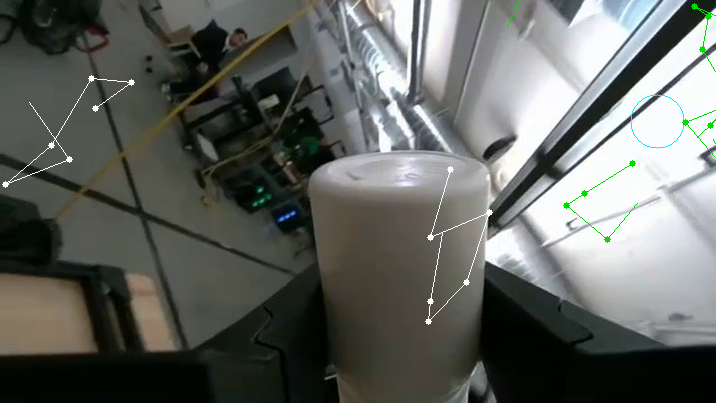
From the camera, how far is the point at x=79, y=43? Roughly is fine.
About 2.7m.
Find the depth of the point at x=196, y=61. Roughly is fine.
Estimated at 4.4m.
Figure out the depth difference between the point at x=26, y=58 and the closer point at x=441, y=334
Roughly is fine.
Something like 2.1m.
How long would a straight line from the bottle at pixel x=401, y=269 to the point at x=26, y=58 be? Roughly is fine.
Somewhere around 3.1m.
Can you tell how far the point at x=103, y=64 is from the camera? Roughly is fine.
Its depth is about 3.1m.
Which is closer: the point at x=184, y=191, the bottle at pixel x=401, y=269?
The bottle at pixel x=401, y=269, by the look of it.
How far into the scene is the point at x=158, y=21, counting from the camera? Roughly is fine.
Roughly 4.3m from the viewpoint.
